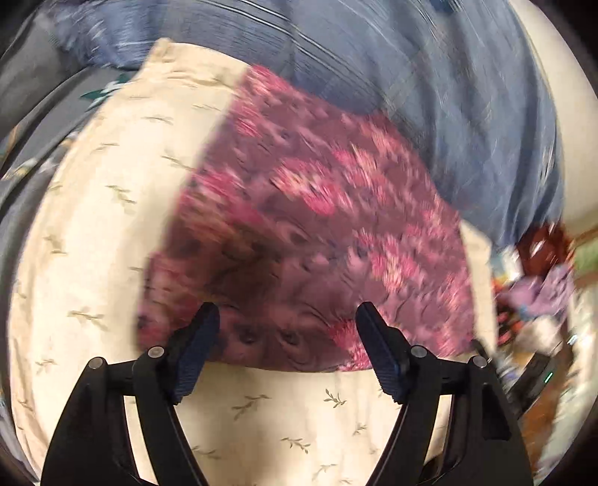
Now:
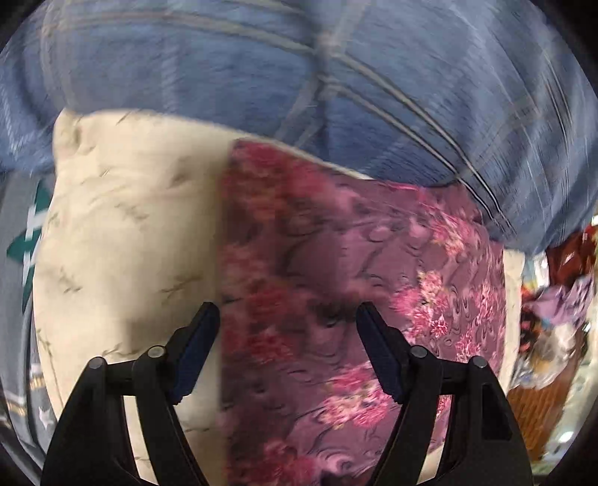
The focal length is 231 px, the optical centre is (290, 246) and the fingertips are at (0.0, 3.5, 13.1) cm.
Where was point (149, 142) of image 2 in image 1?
[208, 59]
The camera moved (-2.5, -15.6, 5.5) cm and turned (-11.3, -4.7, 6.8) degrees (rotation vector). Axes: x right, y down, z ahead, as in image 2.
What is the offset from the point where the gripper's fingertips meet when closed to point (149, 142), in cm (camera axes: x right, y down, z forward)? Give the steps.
Same point in image 1: (208, 59)
Lens distortion: too large to triangulate
Depth by eye ≈ 12.0 cm
Right of the camera ≈ -9.3 cm
Down from the camera ≈ -6.8 cm
Offset = (right, down, depth) − fingertips = (-9.3, -6.8, 12.0) − (0.0, 3.5, 13.1) = (-9.3, -10.3, -1.1) cm
Would the fingertips close on that exact spot? no
